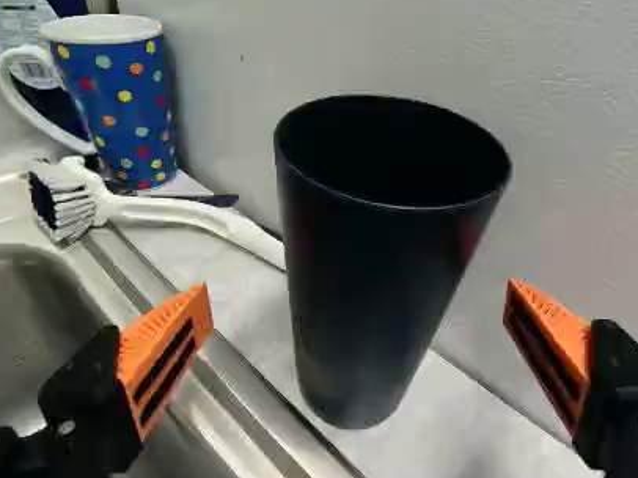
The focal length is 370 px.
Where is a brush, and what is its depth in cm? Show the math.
Location: (73, 198)
Edge pixels: (30, 196), (251, 221)
Size in the image = sqrt((251 - 30)^2 + (221 - 196)^2) = 222 px
Actual size ≈ 17.1 cm
Depth = focal length * actual size / size in the image = 370 * 17.1 / 222 = 28.5 cm
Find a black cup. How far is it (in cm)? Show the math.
Location: (390, 183)
Edge pixels: (296, 353), (417, 101)
Size in the image = sqrt((417 - 296)^2 + (353 - 101)^2) = 280 px
Actual size ≈ 13.8 cm
Depth = focal length * actual size / size in the image = 370 * 13.8 / 280 = 18.2 cm
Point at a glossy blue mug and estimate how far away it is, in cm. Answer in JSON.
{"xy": [107, 57], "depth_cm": 28.3}
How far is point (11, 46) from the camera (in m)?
0.32
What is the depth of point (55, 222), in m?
0.28
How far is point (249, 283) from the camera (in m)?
0.29
